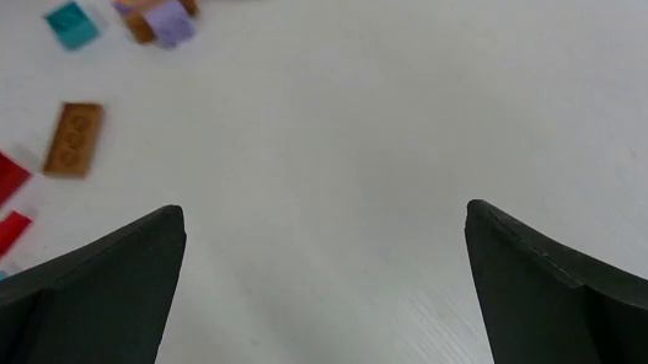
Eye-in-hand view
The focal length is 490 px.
Would moving right or moving left take the gripper away from the purple lego at (169,19)?

right

In terms of horizontal position, is the gripper to the right of the small teal lego at (73,27)? Answer yes or no.

Yes.

